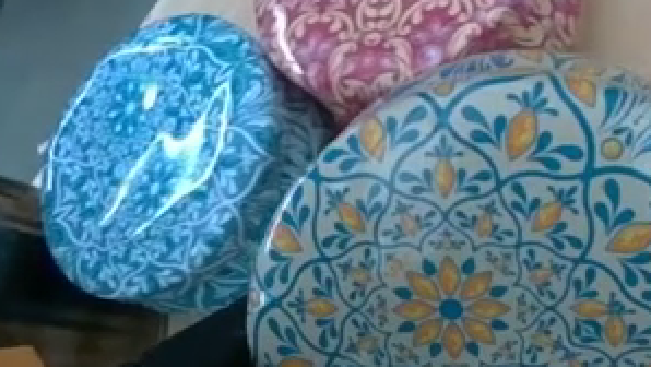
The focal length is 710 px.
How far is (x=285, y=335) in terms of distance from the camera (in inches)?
3.21

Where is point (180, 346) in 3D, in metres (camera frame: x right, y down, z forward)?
(-0.016, 0.018, 0.083)

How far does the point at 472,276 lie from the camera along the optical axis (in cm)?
7.3

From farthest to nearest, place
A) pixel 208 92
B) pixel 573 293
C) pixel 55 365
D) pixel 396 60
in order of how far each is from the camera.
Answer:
pixel 55 365 → pixel 208 92 → pixel 396 60 → pixel 573 293

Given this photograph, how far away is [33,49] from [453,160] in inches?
89.44

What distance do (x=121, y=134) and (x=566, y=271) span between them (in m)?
0.103

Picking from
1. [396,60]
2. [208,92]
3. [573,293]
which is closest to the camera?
[573,293]

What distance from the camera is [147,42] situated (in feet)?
0.501

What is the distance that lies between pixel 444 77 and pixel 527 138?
12 mm

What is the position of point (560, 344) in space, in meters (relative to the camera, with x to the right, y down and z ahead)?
(0.025, 0.017, 0.072)

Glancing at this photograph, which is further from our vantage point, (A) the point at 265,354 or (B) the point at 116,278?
(B) the point at 116,278

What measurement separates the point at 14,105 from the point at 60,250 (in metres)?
2.146

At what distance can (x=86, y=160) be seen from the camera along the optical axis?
15.2 centimetres

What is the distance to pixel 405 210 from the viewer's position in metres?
0.074

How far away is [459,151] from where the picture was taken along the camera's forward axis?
7.1cm

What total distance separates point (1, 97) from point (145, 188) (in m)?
2.223

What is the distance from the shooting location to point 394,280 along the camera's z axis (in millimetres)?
76

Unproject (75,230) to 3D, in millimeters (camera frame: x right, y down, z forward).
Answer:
(-48, 9, 149)

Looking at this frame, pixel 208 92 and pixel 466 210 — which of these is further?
pixel 208 92

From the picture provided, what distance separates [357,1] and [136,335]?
0.101 meters

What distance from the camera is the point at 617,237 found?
0.223 ft

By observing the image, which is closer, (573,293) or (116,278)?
(573,293)

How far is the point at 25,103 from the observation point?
6.900 feet
